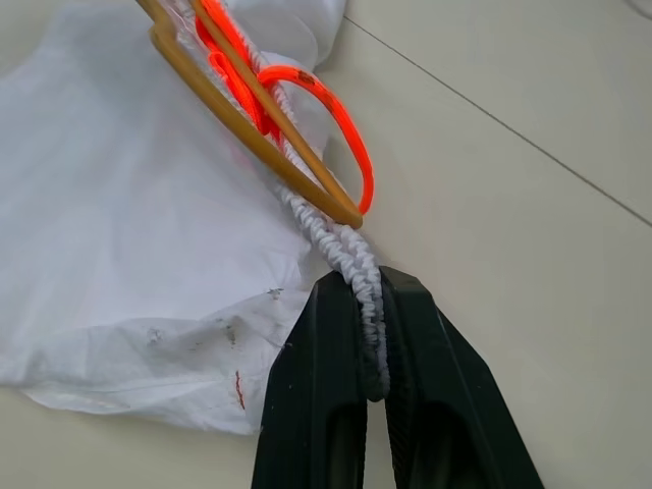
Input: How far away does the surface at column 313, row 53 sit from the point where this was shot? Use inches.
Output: 9.9
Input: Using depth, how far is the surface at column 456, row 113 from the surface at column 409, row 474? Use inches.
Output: 9.6
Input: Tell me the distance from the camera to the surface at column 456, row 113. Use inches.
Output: 10.3
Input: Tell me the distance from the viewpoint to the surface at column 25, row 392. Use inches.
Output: 6.3
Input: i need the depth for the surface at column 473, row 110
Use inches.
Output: 10.5
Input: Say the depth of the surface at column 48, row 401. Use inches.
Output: 6.2
